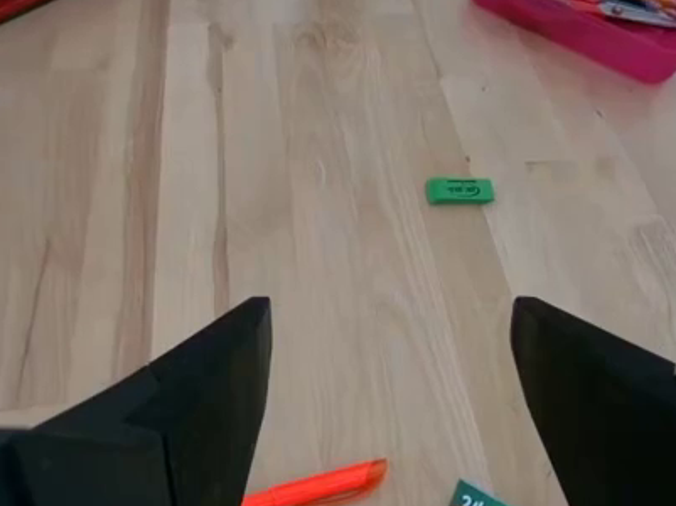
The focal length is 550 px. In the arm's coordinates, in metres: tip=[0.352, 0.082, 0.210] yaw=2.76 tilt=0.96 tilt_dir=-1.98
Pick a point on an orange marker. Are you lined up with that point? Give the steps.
Orange marker: at (332, 488)
Spot straight below the gripper: (340, 488)
Offset right in the picture ≈ -0.004 m
Offset up in the picture ≈ 0.001 m
Picture right, in the arm's axes = (cos(yaw), sin(yaw)) = (cos(2.76), sin(2.76)) = (-0.928, 0.372)
Picture up, in the arm's axes = (-sin(yaw), cos(yaw)) = (-0.372, -0.928)
Move = offset right × picture right + offset up × picture up = -0.004 × (-0.928, 0.372) + 0.001 × (-0.372, -0.928) = (0.003, -0.002) m
New position = tip + move = (0.352, 0.082) + (0.003, -0.002) = (0.355, 0.080) m
Length of the move = √(0.003² + (-0.002)²) = 0.004 m
Lined up (within 0.02 m)? 0.004 < 0.02, so yes
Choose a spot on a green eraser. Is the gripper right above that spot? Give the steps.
Green eraser: at (449, 189)
Spot straight below the gripper: (340, 488)
Offset right in the picture ≈ 0.080 m
Offset up in the picture ≈ 0.203 m
Picture right, in the arm's axes = (cos(yaw), sin(yaw)) = (cos(2.76), sin(2.76)) = (-0.928, 0.372)
Picture up, in the arm's axes = (-sin(yaw), cos(yaw)) = (-0.372, -0.928)
Move = offset right × picture right + offset up × picture up = 0.080 × (-0.928, 0.372) + 0.203 × (-0.372, -0.928) = (-0.150, -0.159) m
New position = tip + move = (0.352, 0.082) + (-0.150, -0.159) = (0.202, -0.077) m
Length of the move = √((-0.150)² + (-0.159)²) = 0.219 m
Lined up (within 0.02 m)? 0.219 ≥ 0.02, so no
